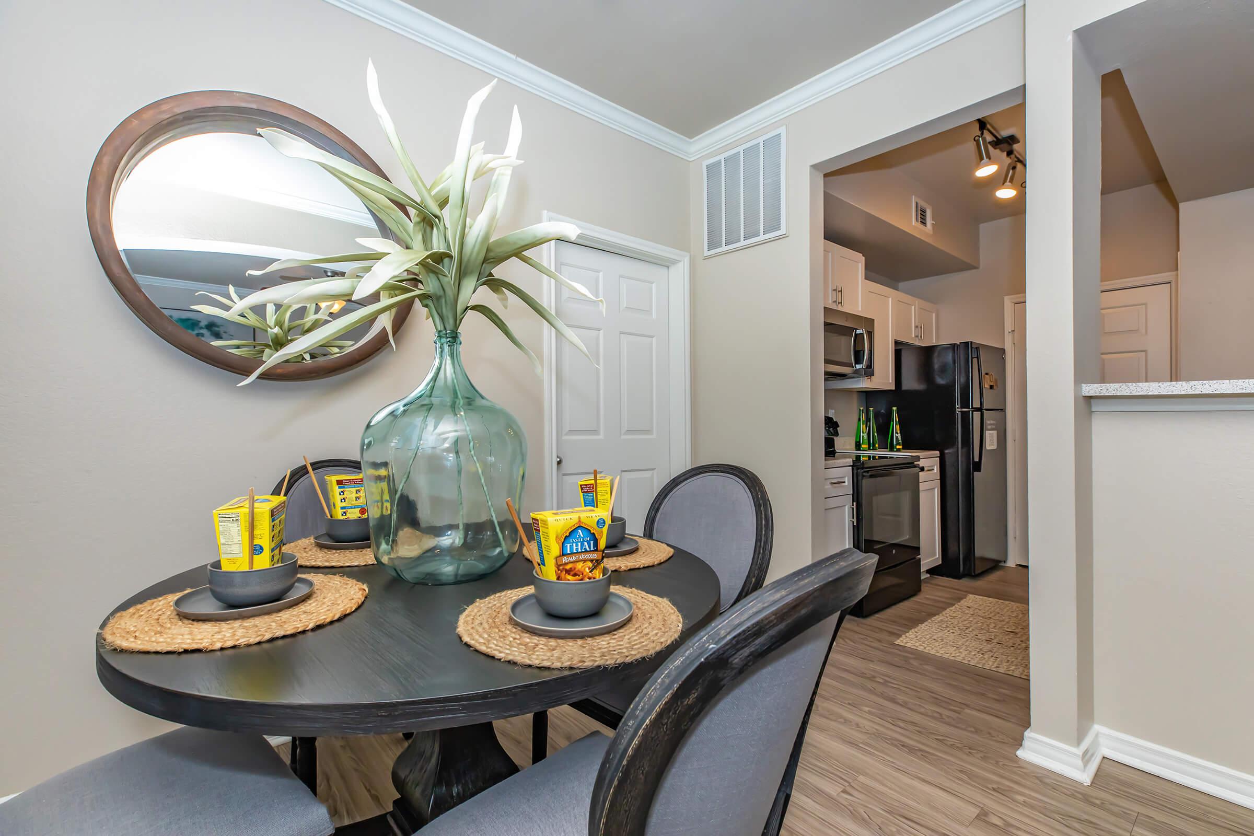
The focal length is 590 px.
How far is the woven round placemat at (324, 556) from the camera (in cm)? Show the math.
Edges: (284, 549), (373, 553)
Actual span: about 20.0 cm
Span in the image = sqrt((373 - 284)^2 + (553 - 549)^2) = 89 px
Distance from the camera = focal length * actual span / span in the image = 590 * 20.0 / 89 = 132.6 cm
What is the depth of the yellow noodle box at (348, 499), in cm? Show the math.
Edges: (345, 474), (345, 519)
Actual span: about 11.3 cm
Span in the image = 519 - 474 = 45 px
Distance from the camera = focal length * actual span / span in the image = 590 * 11.3 / 45 = 148.2 cm
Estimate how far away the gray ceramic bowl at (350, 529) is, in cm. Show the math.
Edges: (326, 530), (369, 528)
Actual span: about 10.8 cm
Span in the image = sqrt((369 - 326)^2 + (530 - 528)^2) = 43 px
Distance from the camera = focal length * actual span / span in the image = 590 * 10.8 / 43 = 148.2 cm
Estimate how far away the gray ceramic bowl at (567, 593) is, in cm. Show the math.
Edges: (535, 597), (610, 589)
Actual span: about 11.4 cm
Span in the image = sqrt((610 - 535)^2 + (597 - 589)^2) = 75 px
Distance from the camera = focal length * actual span / span in the image = 590 * 11.4 / 75 = 89.7 cm
